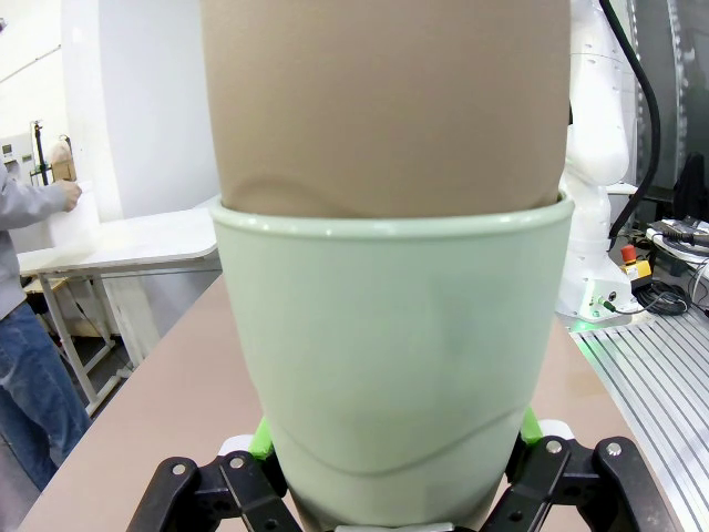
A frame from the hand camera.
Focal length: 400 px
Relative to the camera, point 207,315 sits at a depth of 65.6 centimetres.
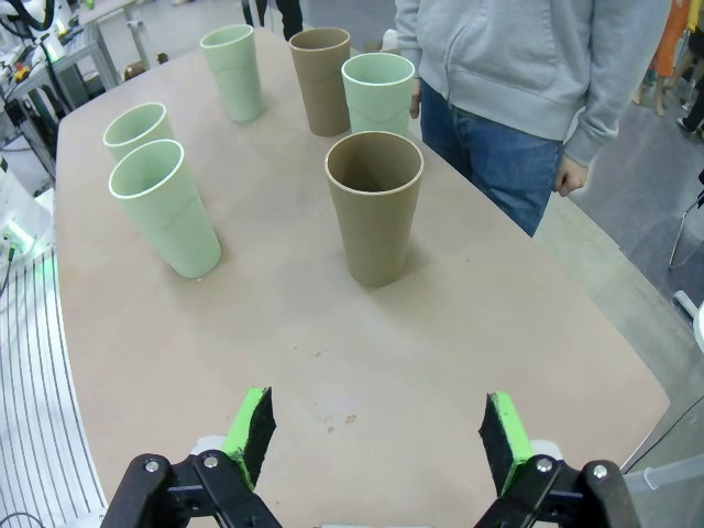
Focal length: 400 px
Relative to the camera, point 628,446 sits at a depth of 32.1 centimetres.
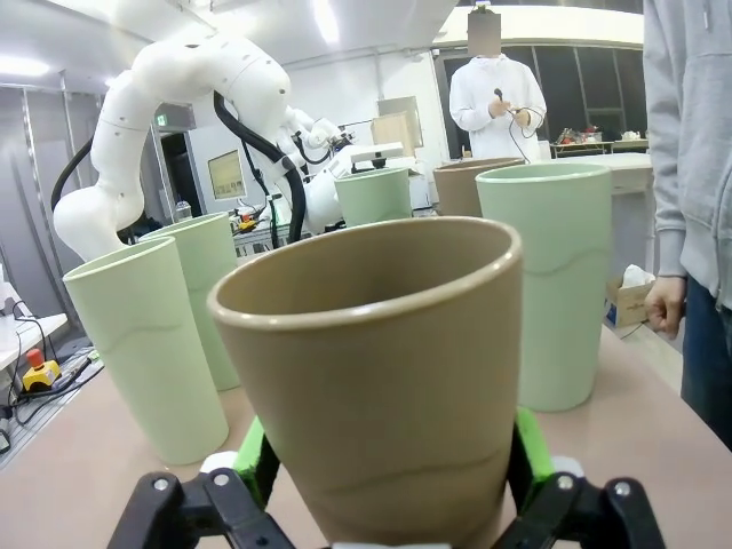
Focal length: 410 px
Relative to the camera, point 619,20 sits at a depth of 440.6 centimetres.
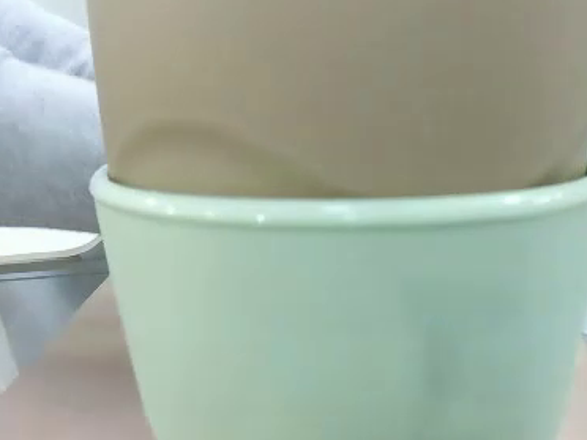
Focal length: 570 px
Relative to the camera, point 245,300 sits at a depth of 6.1 centimetres.
